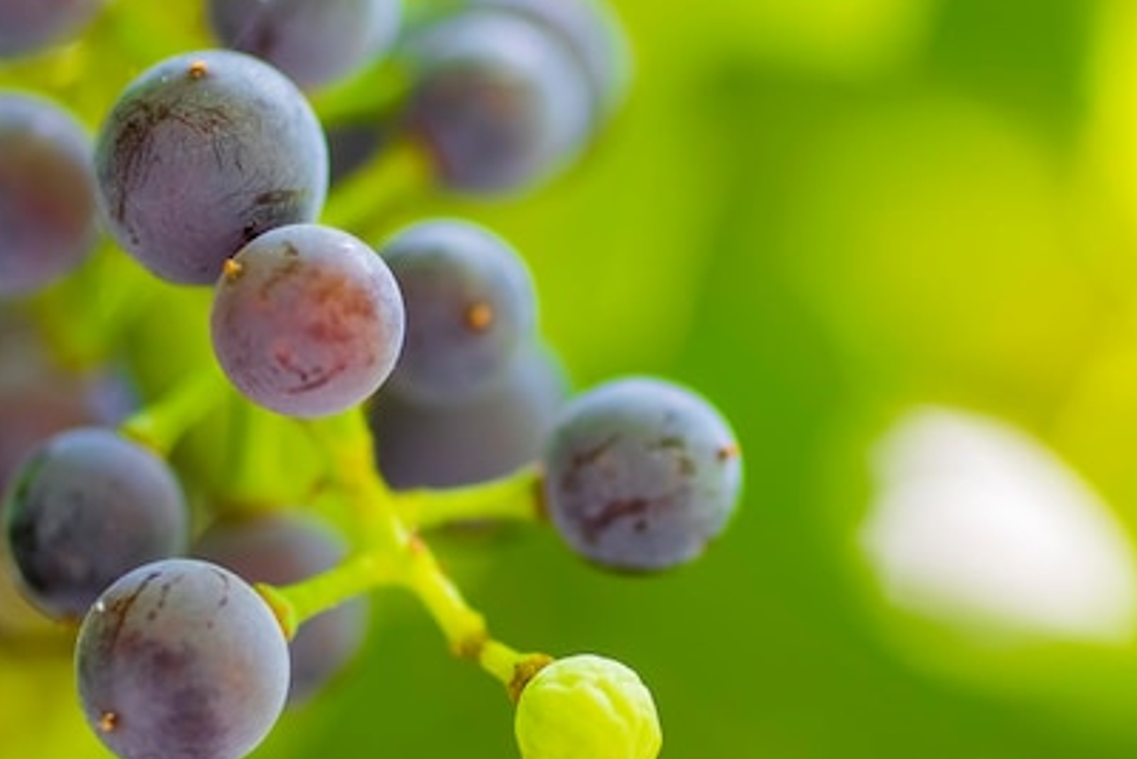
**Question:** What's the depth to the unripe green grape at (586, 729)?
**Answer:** Maybe 6.4 inches.

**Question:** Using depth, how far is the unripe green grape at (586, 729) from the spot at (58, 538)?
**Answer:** approx 1.6 inches

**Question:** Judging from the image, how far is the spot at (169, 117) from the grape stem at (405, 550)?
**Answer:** Around 1.1 inches.

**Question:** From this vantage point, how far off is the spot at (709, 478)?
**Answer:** It's 7.2 inches away.

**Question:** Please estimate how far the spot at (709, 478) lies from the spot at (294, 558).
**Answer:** That's roughly 1.1 inches.

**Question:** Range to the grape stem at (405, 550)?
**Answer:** 7.0 inches, roughly.

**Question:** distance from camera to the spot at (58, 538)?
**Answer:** I'd say 7.3 inches.

